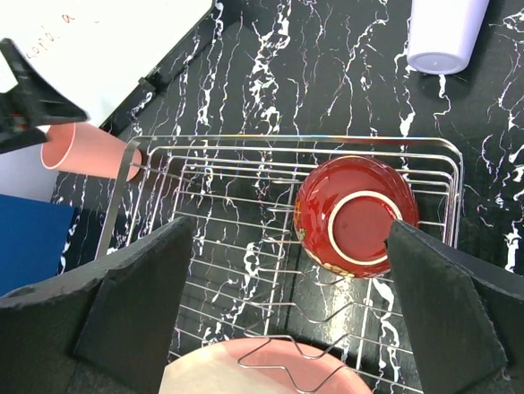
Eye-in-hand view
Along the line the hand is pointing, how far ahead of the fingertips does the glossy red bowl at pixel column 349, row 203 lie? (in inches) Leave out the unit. 3.3
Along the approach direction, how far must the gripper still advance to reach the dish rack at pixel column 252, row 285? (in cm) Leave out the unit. 10.6
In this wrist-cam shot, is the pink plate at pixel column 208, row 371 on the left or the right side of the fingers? left
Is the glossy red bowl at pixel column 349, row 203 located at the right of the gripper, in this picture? Yes.
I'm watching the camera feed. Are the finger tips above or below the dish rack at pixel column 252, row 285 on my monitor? Above.
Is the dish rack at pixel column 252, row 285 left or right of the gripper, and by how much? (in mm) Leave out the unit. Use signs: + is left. 46
